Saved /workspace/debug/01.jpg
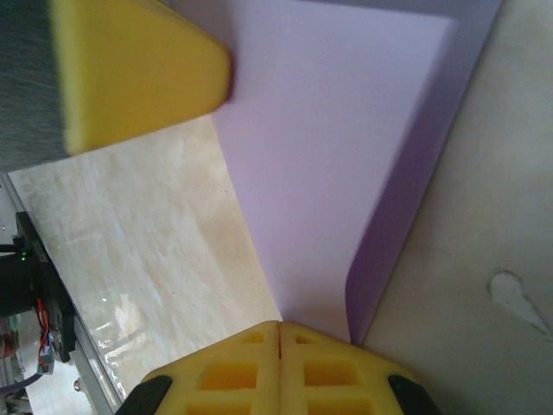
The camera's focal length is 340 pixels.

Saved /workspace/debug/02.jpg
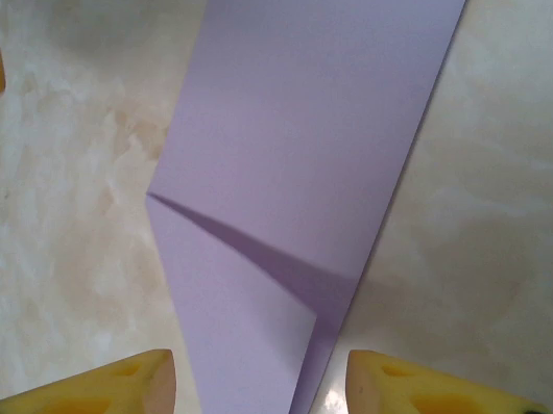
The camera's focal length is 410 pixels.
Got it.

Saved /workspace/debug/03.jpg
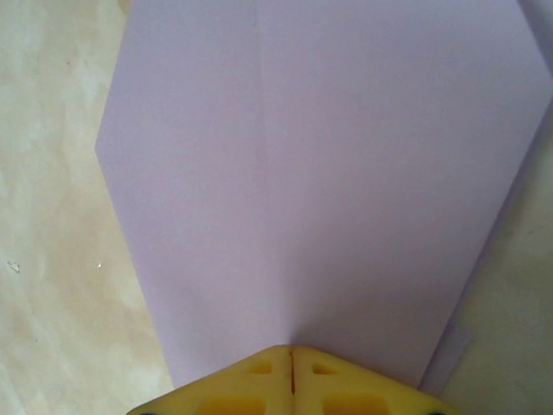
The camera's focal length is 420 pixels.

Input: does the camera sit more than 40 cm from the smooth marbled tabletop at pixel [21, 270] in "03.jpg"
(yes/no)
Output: no
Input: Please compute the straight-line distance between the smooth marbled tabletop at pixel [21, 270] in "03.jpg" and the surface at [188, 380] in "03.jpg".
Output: 8.0 cm
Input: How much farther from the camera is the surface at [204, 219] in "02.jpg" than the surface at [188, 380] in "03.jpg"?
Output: 4.3 cm
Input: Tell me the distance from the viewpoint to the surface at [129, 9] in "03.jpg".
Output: 10.9 cm
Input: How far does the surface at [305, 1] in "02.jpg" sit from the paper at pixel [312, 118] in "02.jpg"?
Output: 4.1 cm
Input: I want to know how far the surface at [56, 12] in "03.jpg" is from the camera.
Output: 12.4 cm
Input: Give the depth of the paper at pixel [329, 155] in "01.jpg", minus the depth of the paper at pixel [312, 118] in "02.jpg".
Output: -6.2 cm
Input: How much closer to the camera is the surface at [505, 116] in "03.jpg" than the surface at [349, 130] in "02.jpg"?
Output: 6.1 cm
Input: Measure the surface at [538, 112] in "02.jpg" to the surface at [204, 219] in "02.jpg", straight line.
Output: 10.9 cm
